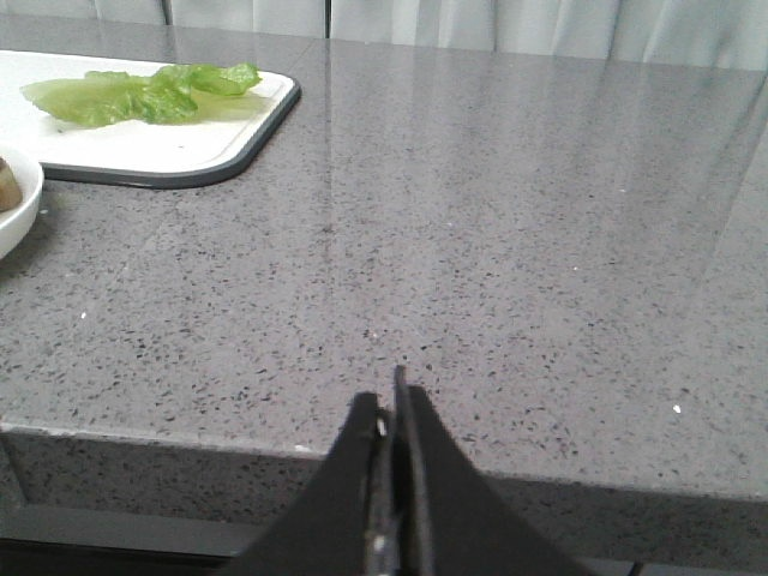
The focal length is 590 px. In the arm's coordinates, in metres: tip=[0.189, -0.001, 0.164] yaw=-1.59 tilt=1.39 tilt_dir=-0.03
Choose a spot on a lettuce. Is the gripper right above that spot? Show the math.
Lettuce: at (138, 94)
Spot straight below the gripper: below the picture
Offset right in the picture ≈ -0.174 m
Offset up in the picture ≈ 0.342 m
Picture right, in the arm's axes = (cos(yaw), sin(yaw)) = (cos(-1.59), sin(-1.59)) = (-0.019, -1.000)
Picture up, in the arm's axes = (-sin(yaw), cos(yaw)) = (1.000, -0.019)
Move = offset right * picture right + offset up * picture up = -0.174 * (-0.019, -1.000) + 0.342 * (1.000, -0.019) = (0.345, 0.168) m
Goal = tip + move = (0.189, -0.001) + (0.345, 0.168) = (0.534, 0.167) m
Distance to move = sqrt(0.345^2 + 0.168^2) = 0.384 m
Lined up (within 0.02 m)? 0.384 >= 0.02, so no
